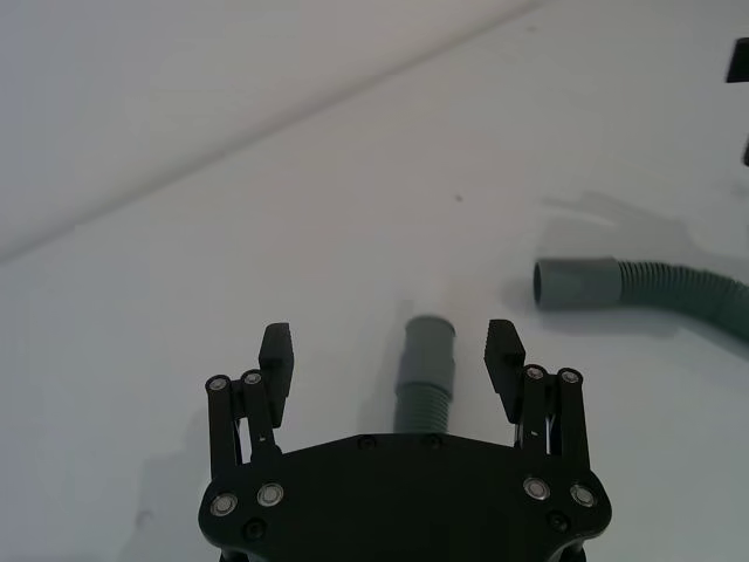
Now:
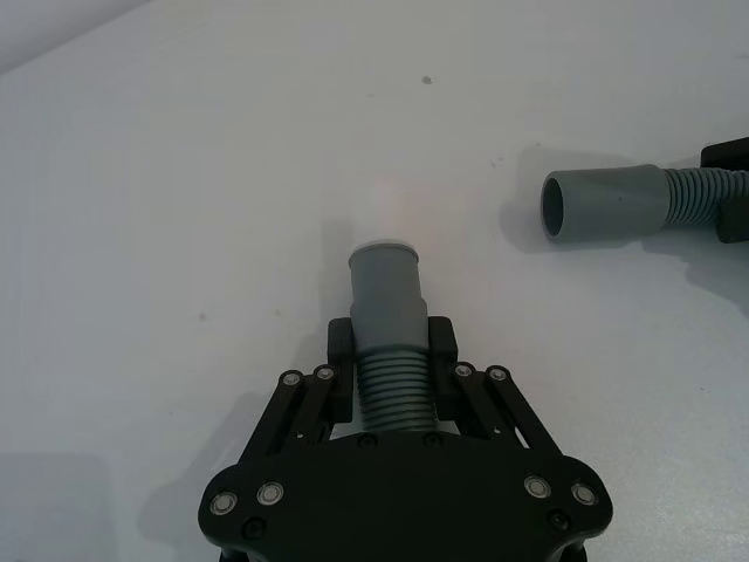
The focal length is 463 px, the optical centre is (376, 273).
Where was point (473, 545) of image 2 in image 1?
on the gripper
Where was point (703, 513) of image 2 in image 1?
out of view
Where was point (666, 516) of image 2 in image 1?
out of view
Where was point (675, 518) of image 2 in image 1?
out of view
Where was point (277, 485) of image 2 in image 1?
on the gripper
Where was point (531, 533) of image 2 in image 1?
on the gripper
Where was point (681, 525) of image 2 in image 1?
out of view
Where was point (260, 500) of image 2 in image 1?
on the gripper
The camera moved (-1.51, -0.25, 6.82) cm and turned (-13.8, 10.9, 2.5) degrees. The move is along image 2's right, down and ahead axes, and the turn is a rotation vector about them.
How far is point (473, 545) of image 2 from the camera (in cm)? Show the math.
Same point in image 1: it moves with the camera, so can't triangulate
Depth by eye ≈ 7.8 cm
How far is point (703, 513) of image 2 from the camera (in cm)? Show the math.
Same point in image 1: out of view, so can't triangulate
Depth by eye ≈ 13.2 cm
